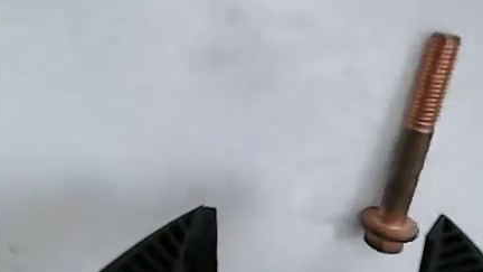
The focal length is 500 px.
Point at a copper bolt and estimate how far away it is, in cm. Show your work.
Position in the image: (410, 147)
Edge pixels: (382, 252), (432, 34)
Size in the image = sqrt((432 - 382)^2 + (252 - 34)^2) = 224 px
True size: about 7.8 cm
Distance = focal length * true size / size in the image = 500 * 7.8 / 224 = 17.4 cm
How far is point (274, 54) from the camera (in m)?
0.15
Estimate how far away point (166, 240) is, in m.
0.12
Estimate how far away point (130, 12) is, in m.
0.14
